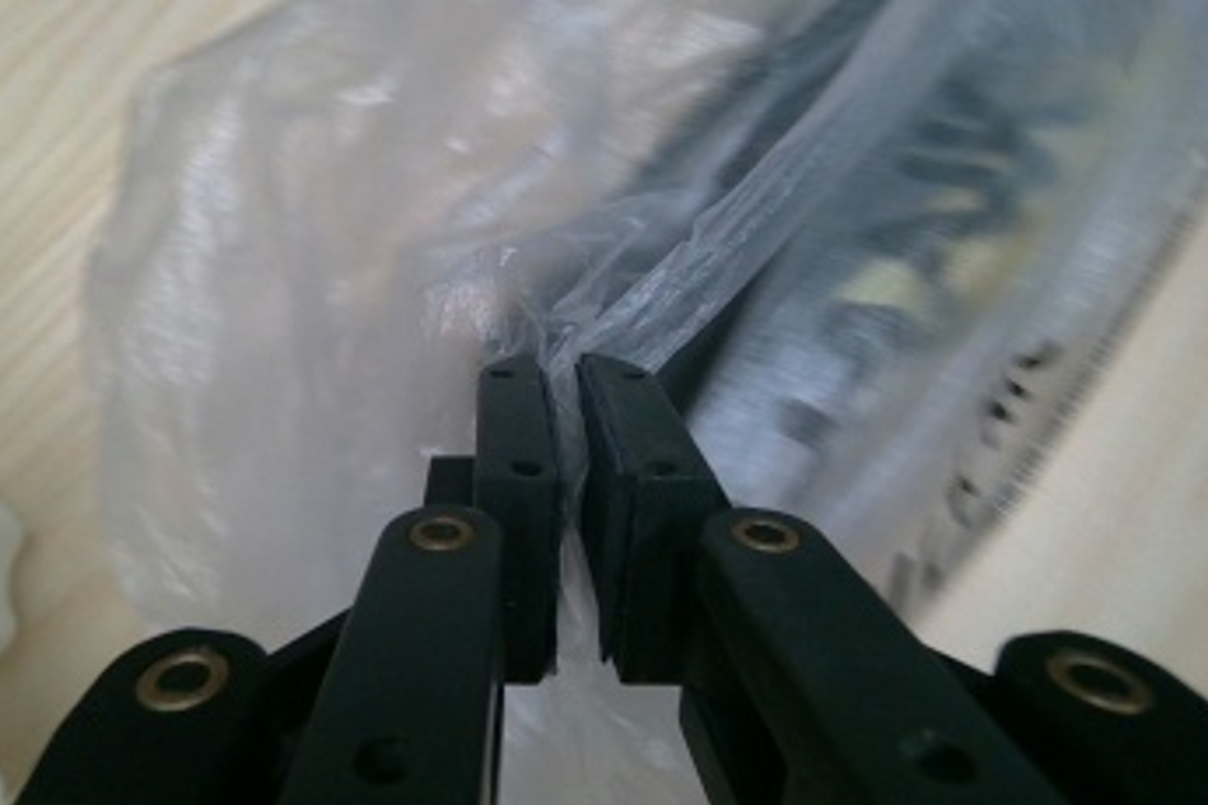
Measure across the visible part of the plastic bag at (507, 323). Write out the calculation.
Real span ≈ 25.5 cm
Opposite edges: (92, 323), (1108, 323)
Apparent span = 1108 − 92 = 1016 px
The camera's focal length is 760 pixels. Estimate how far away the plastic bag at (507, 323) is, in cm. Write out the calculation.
Distance from the camera = focal length × real span ÷ apparent span = 760 × 25.5 ÷ 1016 = 19.1 cm
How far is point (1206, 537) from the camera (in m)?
0.177
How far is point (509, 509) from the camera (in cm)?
8.1
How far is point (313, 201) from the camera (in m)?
0.192
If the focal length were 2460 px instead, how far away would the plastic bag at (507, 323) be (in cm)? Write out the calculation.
Distance from the camera = focal length × real span ÷ apparent span = 2460 × 25.5 ÷ 1016 = 61.7 cm
